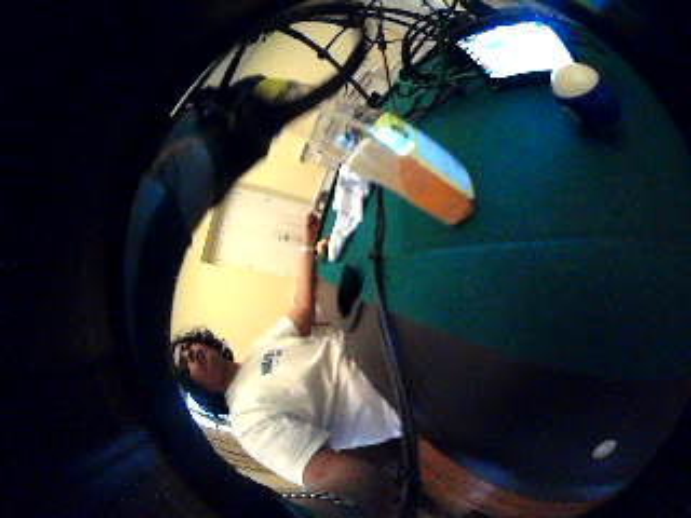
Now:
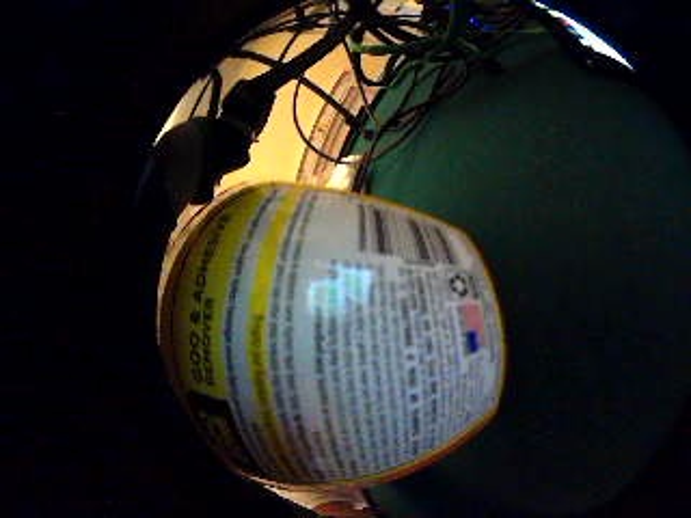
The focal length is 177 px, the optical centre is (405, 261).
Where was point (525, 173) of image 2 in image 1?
[458, 136]
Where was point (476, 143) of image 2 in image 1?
[445, 128]
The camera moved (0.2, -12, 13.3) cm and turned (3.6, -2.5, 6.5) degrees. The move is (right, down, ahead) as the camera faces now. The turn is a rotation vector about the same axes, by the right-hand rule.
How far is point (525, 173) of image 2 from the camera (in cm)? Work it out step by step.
Match in image 1: (458, 136)
Lens distortion: too large to triangulate
Depth ~ 6.6 cm
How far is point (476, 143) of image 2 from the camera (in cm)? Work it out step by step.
Match in image 1: (445, 128)
Lens distortion: too large to triangulate
Depth ~ 9.6 cm
